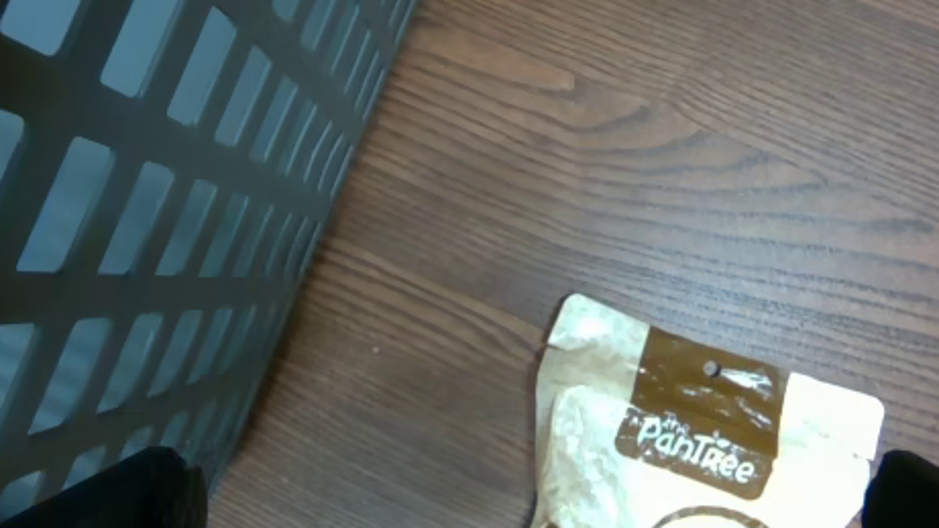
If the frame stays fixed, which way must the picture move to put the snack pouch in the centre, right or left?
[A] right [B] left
[B]

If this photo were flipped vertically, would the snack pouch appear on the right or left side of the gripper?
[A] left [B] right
[B]

